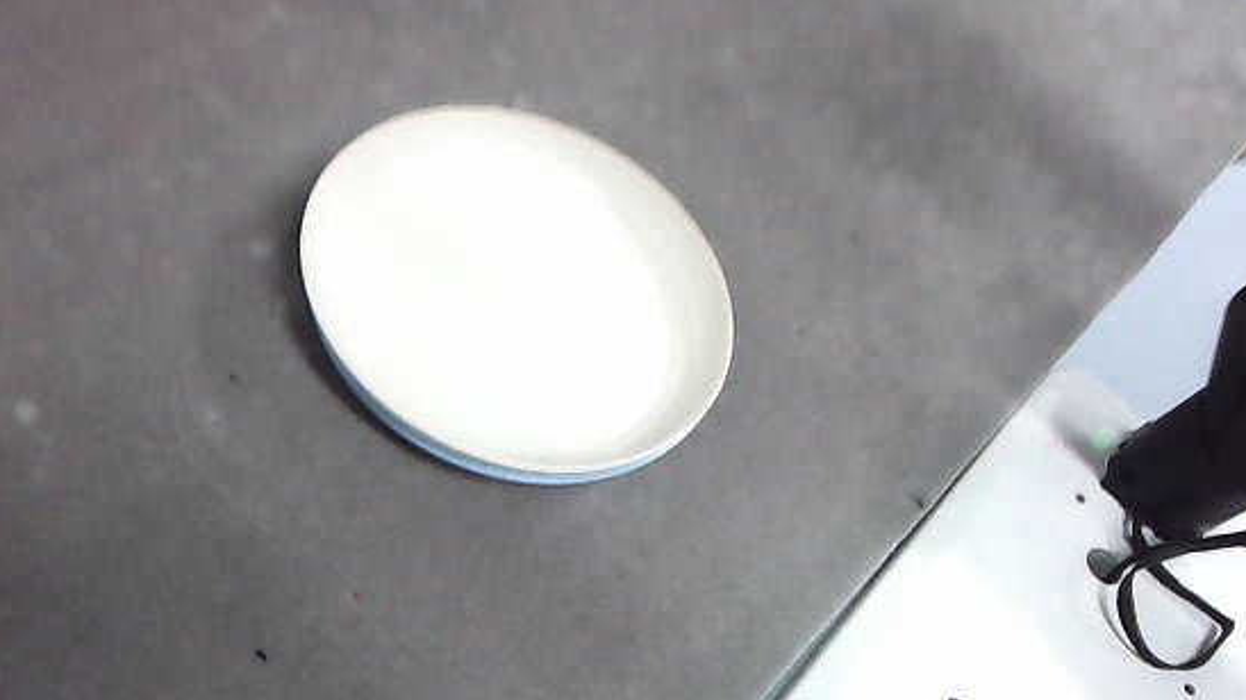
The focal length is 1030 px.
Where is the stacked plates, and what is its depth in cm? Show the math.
Location: (519, 294)
Edges: (311, 195), (715, 398)
Span in pixels = √((715 − 311)² + (398 − 195)²) = 452 px
Real span ≈ 20.7 cm
Depth = focal length × real span ÷ span in pixels = 1030 × 20.7 ÷ 452 = 47.2 cm
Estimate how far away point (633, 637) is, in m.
0.447
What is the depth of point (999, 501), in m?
0.534
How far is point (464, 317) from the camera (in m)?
0.487
